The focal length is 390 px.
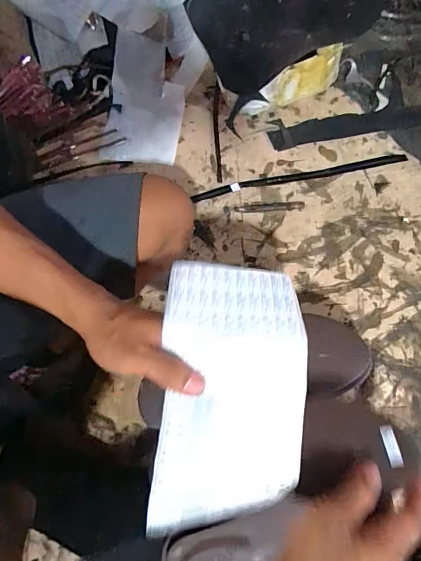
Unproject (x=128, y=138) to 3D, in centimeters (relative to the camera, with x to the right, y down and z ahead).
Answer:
(-12.9, -23.6, 62.8)

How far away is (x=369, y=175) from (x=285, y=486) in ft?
1.422

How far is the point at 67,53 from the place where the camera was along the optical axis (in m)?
0.672

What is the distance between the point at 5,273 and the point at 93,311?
8.2cm

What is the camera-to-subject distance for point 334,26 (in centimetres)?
46.8

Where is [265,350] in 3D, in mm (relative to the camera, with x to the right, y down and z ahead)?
(50, 57, 340)

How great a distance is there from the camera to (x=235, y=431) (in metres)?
0.346

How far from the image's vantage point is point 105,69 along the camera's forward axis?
653mm

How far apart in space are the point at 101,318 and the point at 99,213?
0.508 ft

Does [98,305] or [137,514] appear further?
[137,514]

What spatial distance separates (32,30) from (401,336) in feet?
2.621

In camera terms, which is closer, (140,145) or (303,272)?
(303,272)

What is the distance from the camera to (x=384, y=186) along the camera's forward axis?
54.5 cm

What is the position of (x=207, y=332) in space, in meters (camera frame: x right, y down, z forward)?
(0.000, 0.041, 0.340)

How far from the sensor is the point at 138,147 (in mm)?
621

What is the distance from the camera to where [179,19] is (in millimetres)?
612

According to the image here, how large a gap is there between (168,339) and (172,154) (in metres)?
0.372

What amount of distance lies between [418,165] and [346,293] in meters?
0.233

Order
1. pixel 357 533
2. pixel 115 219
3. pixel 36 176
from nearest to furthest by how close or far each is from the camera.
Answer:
1. pixel 357 533
2. pixel 115 219
3. pixel 36 176

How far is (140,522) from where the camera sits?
50.7 centimetres

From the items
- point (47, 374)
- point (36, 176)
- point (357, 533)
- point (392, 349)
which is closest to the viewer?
point (357, 533)

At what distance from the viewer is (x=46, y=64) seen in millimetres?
682

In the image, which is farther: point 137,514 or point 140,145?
point 140,145
